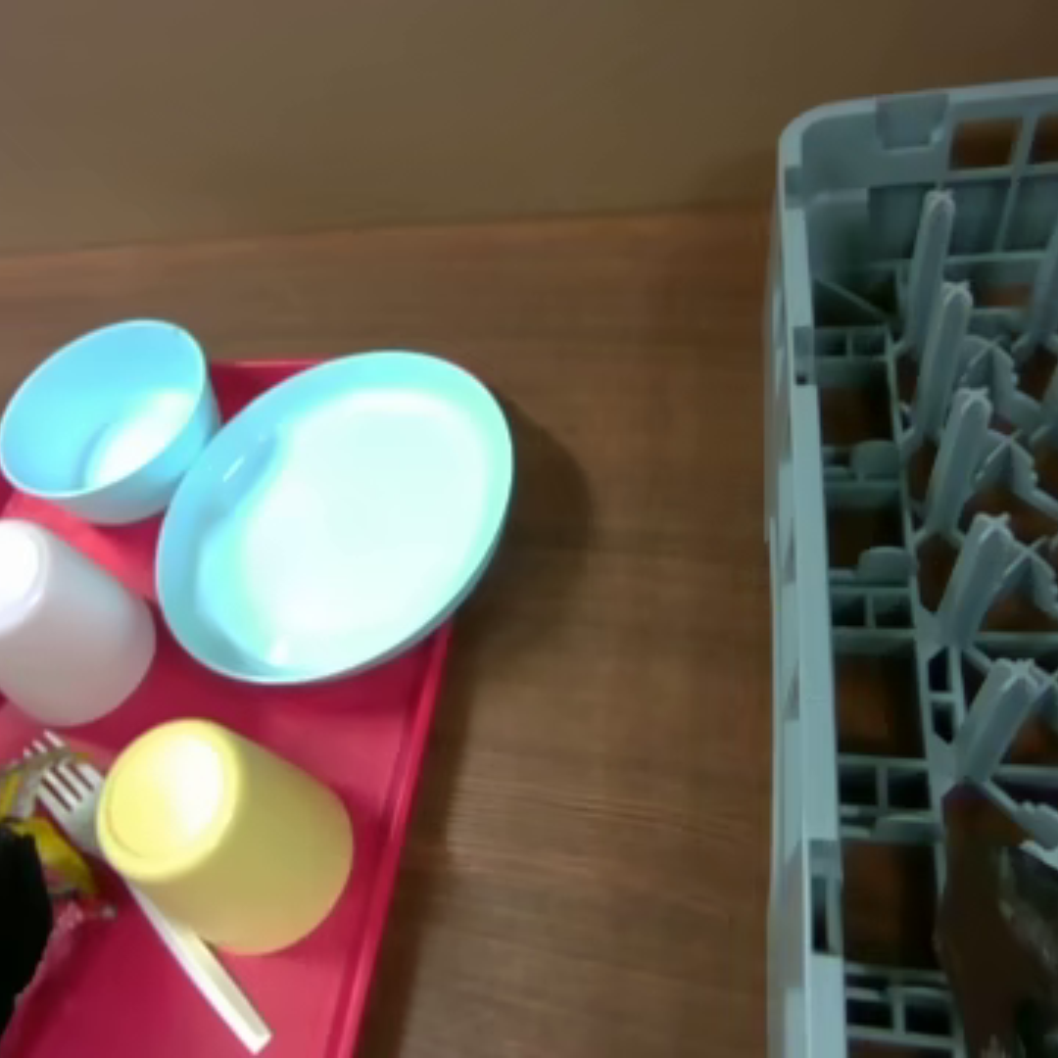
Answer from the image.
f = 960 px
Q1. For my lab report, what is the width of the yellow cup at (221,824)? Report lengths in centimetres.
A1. 6.4 centimetres

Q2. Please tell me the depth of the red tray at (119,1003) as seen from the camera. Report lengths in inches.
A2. 14.6 inches

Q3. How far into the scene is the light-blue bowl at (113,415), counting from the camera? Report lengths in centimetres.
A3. 54.3 centimetres

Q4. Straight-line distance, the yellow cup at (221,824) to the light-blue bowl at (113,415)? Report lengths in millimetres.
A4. 308 millimetres

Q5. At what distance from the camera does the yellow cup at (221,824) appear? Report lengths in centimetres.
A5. 31.2 centimetres

